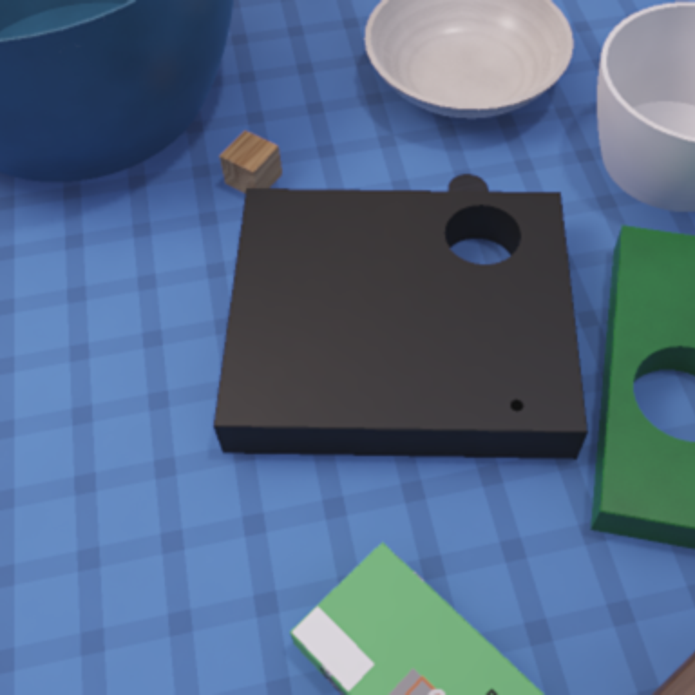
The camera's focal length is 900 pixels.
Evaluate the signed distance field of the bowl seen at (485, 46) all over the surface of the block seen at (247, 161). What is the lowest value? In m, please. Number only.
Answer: 0.070
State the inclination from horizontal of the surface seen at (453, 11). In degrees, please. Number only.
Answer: 44
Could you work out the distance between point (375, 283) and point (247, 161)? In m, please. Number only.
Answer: 0.104
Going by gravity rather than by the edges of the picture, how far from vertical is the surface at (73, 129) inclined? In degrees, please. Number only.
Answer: 14
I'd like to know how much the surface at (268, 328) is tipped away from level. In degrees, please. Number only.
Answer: 0
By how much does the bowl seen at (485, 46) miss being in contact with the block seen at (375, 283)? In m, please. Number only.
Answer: 0.054
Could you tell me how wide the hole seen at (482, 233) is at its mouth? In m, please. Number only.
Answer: 0.036
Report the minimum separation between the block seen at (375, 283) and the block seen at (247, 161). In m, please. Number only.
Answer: 0.014
